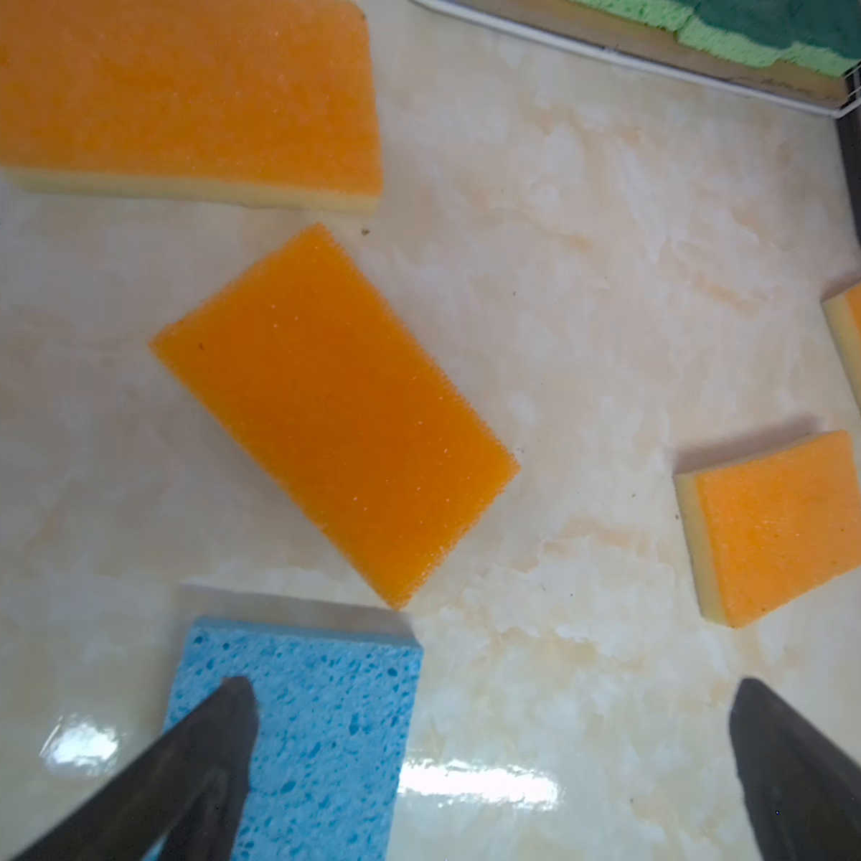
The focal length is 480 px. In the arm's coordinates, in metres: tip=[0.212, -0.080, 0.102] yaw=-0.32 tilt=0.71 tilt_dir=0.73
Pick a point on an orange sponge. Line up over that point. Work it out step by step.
Orange sponge: pixel (298, 356)
Spot straight below the gripper: (380, 607)
Error right in the picture ≈ -0.034 m
Error up in the picture ≈ 0.084 m
Picture right, in the arm's axes = (cos(yaw), sin(yaw)) = (cos(-0.32), sin(-0.32)) = (0.949, -0.315)
Picture up, in the arm's axes = (-sin(yaw), cos(yaw)) = (0.315, 0.949)
Move = error right × picture right + error up × picture up = -0.034 × (0.949, -0.315) + 0.084 × (0.315, 0.949) = (-0.006, 0.090) m
Goal = tip + move = (0.212, -0.080) + (-0.006, 0.090) = (0.206, 0.010) m
Length of the move = √((-0.006)² + 0.090²) = 0.090 m
Lined up already (within 0.02 m)? 0.090 ≥ 0.02, so no
